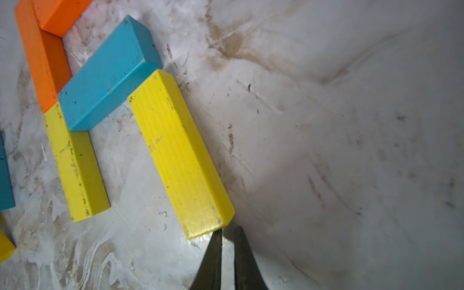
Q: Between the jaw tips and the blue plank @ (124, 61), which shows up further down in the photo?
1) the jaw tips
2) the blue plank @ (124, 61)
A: 1) the jaw tips
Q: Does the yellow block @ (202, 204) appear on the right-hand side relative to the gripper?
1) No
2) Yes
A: 1) No
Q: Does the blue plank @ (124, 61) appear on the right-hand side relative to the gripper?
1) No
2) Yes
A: 1) No
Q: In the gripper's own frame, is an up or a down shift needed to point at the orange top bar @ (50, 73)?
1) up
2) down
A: 1) up
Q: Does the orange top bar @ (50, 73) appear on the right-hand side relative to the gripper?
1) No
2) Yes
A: 1) No
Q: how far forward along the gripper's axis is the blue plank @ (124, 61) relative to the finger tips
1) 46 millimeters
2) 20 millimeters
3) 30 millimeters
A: 1) 46 millimeters
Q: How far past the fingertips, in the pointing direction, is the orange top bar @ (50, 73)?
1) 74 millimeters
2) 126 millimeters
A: 1) 74 millimeters
